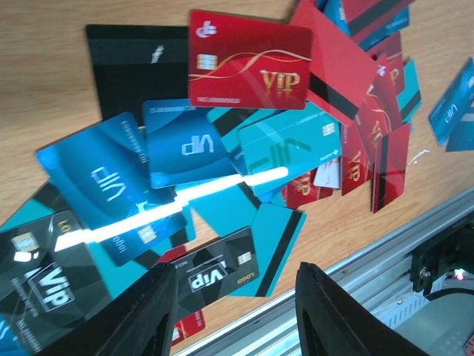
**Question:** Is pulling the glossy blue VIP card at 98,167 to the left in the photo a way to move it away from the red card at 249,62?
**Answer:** yes

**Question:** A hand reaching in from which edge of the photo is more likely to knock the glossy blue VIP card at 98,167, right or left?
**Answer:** left

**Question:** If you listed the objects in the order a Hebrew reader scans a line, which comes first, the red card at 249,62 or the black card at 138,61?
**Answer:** the red card

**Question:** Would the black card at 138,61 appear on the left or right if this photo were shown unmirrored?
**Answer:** left

